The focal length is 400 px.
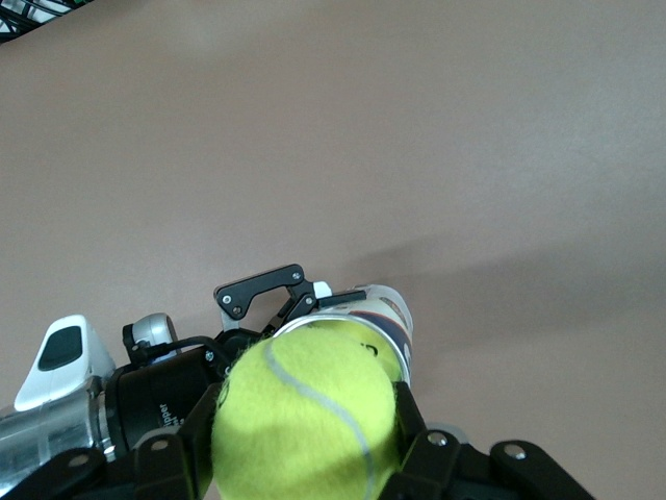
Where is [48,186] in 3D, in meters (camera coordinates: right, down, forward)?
(-0.335, -0.075, 0.465)

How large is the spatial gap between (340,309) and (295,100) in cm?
27.0

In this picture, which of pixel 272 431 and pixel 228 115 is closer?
pixel 272 431

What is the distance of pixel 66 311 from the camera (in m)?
0.47

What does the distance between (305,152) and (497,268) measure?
21.8 centimetres

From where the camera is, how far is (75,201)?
45.9 cm

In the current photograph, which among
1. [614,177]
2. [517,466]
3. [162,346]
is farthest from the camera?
[614,177]

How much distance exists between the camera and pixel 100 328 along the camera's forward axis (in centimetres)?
45.7

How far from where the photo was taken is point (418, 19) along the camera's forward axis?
38.2 centimetres

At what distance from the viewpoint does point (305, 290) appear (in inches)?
10.44

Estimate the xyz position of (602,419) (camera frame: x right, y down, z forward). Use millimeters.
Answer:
(242, 152, 361)

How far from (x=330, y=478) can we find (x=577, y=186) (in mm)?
352

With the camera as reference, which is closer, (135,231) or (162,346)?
(162,346)

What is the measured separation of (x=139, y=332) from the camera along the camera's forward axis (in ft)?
0.85

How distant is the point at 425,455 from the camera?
104 mm

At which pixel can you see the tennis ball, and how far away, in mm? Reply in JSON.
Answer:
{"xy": [306, 417], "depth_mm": 118}

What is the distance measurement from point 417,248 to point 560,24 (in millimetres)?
238

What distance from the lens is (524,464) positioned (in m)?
0.10
